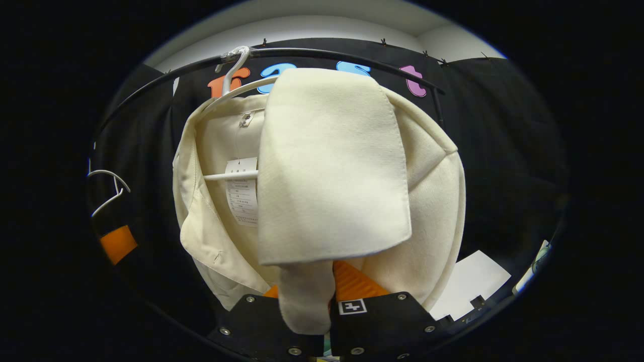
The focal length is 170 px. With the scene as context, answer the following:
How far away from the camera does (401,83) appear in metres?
0.718

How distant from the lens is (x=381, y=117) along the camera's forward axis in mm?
71

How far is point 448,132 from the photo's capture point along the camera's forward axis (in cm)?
81.0

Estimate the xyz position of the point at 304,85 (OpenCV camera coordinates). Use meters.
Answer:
(-0.010, -0.062, 0.073)

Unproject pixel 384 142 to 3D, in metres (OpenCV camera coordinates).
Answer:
(0.030, -0.023, 0.071)

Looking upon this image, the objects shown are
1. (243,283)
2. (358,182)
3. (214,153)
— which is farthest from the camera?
(214,153)

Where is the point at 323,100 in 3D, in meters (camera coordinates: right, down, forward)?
(0.000, -0.049, 0.071)

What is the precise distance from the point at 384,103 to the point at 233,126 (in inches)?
6.30

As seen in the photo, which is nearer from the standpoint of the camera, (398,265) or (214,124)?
(398,265)

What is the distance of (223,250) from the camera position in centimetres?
13.9

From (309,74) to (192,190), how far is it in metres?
0.176

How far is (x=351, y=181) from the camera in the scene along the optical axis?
65mm

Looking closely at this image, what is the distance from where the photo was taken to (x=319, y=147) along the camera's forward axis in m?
0.066

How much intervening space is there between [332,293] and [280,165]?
93 mm

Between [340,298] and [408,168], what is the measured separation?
9.9cm

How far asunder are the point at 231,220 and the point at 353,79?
0.207 metres

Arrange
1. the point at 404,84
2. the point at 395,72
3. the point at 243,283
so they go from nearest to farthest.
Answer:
the point at 243,283
the point at 395,72
the point at 404,84

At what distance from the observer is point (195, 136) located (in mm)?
150

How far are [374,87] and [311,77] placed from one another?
3.7cm

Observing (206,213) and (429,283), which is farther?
(206,213)

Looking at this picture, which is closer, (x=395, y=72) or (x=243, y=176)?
(x=243, y=176)

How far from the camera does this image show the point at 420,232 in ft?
0.273

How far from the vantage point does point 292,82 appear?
0.073 meters
